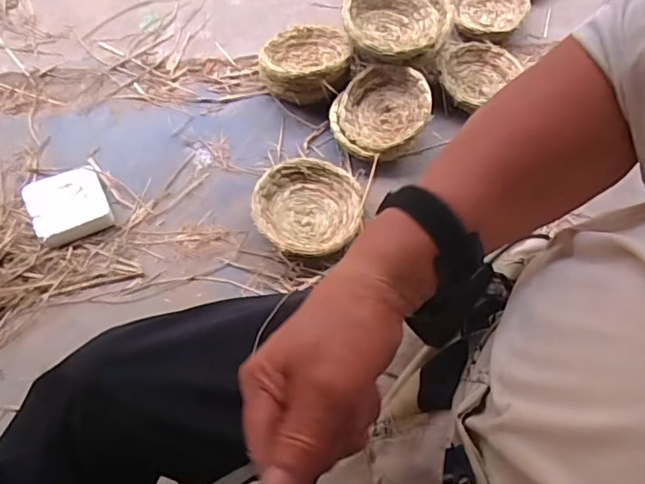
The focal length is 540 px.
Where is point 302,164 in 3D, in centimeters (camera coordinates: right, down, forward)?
(-3.6, -14.4, 100.0)

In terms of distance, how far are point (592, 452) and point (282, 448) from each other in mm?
148

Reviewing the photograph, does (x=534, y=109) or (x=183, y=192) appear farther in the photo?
(x=183, y=192)

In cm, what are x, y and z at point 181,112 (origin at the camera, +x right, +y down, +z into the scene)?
(-29.1, -27.0, 113.0)

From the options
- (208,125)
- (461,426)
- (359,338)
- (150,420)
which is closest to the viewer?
(359,338)

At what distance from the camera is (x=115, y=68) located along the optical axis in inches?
46.54

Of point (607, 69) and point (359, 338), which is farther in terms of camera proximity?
point (607, 69)

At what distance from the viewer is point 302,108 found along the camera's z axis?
1118 mm

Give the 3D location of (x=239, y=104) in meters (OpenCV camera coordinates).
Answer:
(-0.173, -0.289, 1.136)

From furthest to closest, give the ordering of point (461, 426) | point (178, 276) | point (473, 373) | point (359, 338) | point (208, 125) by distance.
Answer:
1. point (208, 125)
2. point (178, 276)
3. point (473, 373)
4. point (461, 426)
5. point (359, 338)

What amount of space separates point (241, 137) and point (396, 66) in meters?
0.340

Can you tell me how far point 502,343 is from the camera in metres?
0.346

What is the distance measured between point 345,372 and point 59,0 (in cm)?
133.1

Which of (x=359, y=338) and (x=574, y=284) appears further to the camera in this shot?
(x=574, y=284)

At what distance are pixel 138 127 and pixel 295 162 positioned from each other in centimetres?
34.6

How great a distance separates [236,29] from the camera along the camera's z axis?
1.276m

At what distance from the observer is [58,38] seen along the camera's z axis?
121.3 centimetres

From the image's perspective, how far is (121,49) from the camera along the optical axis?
47.46 inches

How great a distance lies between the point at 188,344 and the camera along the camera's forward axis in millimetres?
443

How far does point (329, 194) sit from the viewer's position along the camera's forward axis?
100.2 centimetres

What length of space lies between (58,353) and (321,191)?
1.691ft

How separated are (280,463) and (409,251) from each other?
13.7 cm

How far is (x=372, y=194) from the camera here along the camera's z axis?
104.1 centimetres
